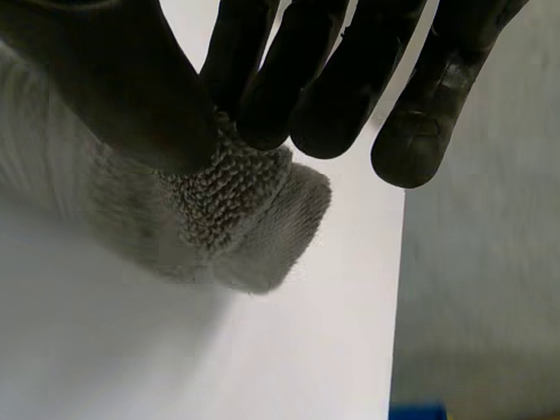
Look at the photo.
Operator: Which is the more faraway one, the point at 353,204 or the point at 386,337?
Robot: the point at 353,204
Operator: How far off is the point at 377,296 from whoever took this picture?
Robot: 405 mm
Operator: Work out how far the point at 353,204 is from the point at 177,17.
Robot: 266 mm
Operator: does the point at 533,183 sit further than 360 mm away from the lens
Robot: yes
